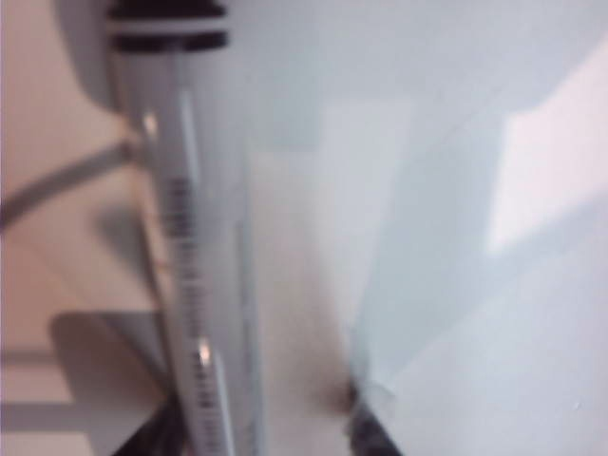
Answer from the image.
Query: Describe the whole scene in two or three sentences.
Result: A blurry close-up shows a long, greyish tube-like object running down the left side of the view, with shiny highlights and dark marks along it. Much of the rest is pale white and bluish-grey, crossed by soft shadows and brighter patches. Dark, out-of-focus shapes show along the bottom edge.
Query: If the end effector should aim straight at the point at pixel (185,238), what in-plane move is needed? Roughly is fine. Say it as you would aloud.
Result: One centimetre to the left, four centimetres up
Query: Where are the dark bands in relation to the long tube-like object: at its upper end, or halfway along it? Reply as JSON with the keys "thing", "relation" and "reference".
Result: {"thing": "dark bands", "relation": "at the upper end of", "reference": "long tube-like object"}
